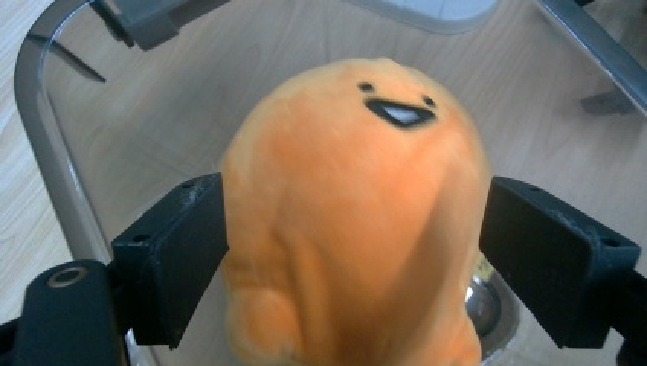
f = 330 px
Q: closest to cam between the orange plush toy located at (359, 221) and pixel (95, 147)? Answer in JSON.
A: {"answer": "orange plush toy located at (359, 221)"}
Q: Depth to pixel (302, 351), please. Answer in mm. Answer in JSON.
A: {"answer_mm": 114}
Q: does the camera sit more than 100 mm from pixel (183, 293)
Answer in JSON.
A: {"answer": false}
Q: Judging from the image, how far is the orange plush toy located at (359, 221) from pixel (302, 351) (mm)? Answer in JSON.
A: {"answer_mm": 50}
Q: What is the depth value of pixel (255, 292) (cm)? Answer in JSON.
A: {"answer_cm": 11.5}
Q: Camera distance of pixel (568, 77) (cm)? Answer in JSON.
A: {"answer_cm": 23.5}
